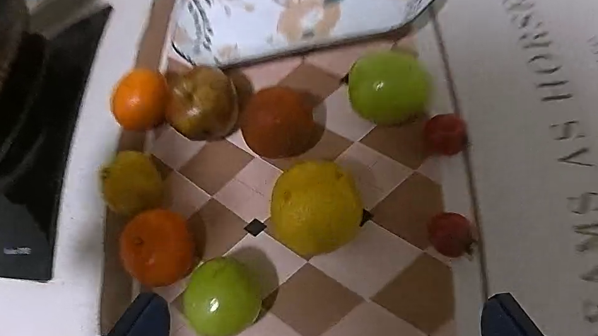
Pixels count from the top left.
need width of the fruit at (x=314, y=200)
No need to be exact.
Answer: 60 millimetres
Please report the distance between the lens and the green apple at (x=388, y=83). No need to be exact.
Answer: 267 millimetres
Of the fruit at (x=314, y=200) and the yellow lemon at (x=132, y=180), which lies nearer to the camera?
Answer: the fruit
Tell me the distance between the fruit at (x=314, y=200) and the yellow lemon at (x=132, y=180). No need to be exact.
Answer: 170 millimetres
